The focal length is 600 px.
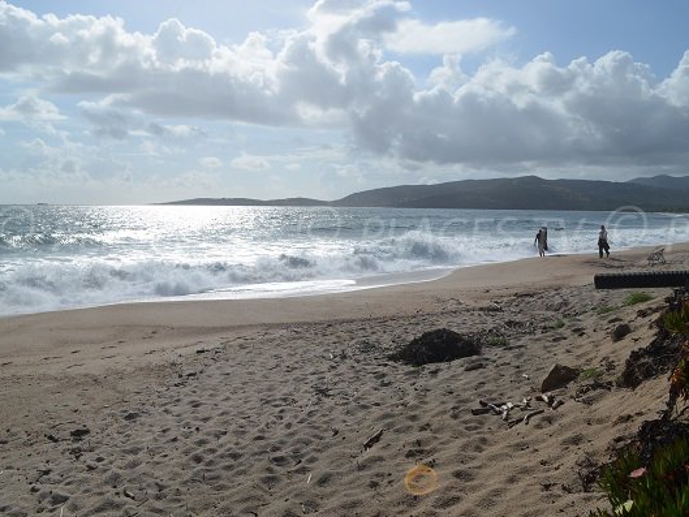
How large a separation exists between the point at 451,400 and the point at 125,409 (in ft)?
12.0

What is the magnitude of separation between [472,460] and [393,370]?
2948 millimetres

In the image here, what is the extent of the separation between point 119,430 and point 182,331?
593 centimetres

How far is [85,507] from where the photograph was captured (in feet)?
15.0

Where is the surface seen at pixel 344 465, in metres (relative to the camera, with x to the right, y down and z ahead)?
(0.00, 1.67, 4.81)

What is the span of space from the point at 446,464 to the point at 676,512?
9.03 feet

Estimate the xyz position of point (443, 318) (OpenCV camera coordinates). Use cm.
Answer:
(182, 110, 1092)

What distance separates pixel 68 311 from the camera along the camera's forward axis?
1475cm

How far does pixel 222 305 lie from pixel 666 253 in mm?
20228

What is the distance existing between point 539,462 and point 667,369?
1289 mm

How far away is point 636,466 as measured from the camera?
8.11ft

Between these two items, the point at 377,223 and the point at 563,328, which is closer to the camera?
the point at 563,328

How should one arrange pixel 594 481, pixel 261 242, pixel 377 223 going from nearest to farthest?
pixel 594 481 < pixel 261 242 < pixel 377 223

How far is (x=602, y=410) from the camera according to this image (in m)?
4.44

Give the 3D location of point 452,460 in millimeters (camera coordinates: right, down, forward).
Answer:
(819, 1529, 4495)

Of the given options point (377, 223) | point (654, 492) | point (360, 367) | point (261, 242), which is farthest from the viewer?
point (377, 223)

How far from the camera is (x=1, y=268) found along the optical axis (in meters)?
22.4

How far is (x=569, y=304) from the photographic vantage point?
34.5 feet

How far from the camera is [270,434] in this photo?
5.62 metres

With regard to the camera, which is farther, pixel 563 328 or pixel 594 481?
pixel 563 328

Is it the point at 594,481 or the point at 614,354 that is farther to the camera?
the point at 614,354

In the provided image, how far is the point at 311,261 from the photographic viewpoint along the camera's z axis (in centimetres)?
2629

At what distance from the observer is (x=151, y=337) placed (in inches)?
452
